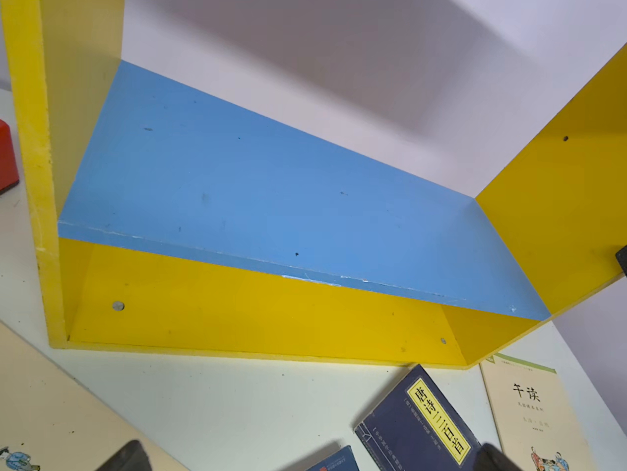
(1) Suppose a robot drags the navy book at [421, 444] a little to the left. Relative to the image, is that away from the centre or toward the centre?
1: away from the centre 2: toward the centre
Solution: 2: toward the centre
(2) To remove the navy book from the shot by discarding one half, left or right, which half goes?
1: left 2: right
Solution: 2: right
